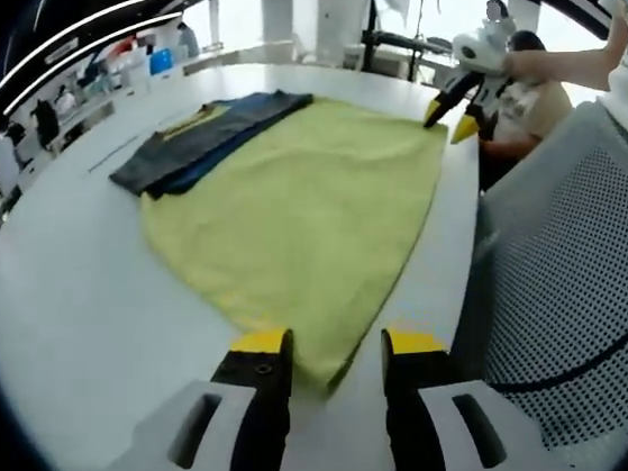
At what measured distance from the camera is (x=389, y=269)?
152 mm

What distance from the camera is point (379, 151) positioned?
25.4 centimetres

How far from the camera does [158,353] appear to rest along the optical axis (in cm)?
11.6

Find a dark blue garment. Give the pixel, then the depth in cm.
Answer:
[207,134], 29.3 cm

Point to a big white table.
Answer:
(66, 280)

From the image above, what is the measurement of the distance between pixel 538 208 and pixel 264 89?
54.1 cm

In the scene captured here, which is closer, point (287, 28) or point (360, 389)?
point (360, 389)

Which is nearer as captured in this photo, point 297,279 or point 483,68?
point 297,279

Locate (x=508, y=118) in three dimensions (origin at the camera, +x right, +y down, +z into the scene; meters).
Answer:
(0.812, -0.499, 0.664)

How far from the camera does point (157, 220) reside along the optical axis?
19.2 centimetres

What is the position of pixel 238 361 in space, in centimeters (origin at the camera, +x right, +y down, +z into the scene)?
(-3.1, 5.0, 8.3)

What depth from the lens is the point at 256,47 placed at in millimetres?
2209

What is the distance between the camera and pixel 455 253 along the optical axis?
0.515ft

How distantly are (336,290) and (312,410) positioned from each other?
0.242 feet

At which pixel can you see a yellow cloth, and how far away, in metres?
[302, 207], 0.195 metres

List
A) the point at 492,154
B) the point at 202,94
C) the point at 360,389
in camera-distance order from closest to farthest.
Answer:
the point at 360,389 → the point at 202,94 → the point at 492,154

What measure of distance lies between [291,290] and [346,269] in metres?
0.04

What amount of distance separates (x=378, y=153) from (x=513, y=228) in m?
0.17

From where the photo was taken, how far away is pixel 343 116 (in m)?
0.33

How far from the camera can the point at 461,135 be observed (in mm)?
261
